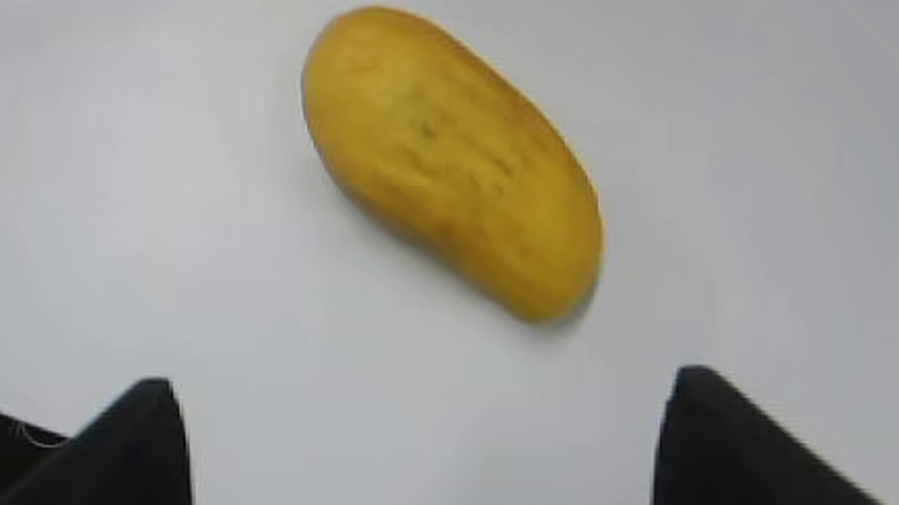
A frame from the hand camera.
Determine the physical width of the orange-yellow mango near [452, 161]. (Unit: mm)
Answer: It's about 56 mm across.
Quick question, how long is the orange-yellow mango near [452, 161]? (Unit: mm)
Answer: around 112 mm
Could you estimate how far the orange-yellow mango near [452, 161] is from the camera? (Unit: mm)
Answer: 295 mm from the camera.
